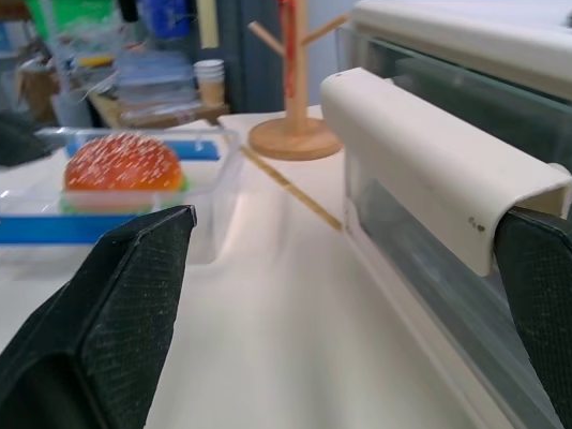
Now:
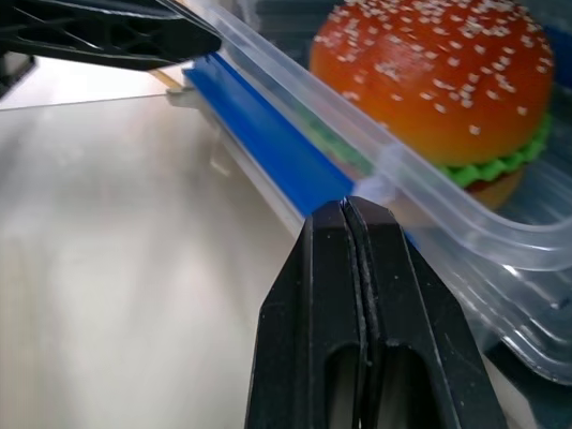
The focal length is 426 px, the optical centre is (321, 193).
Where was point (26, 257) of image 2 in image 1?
[214, 347]
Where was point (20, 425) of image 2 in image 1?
out of view
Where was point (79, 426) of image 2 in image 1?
out of view
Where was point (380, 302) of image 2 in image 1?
on the gripper
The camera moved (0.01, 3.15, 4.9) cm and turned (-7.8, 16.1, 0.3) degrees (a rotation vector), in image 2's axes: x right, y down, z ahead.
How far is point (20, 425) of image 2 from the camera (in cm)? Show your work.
Same point in image 1: out of view, so can't triangulate
Depth by eye: about 13.9 cm
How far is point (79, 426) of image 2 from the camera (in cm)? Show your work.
Same point in image 1: out of view, so can't triangulate
Depth by eye: about 14.2 cm
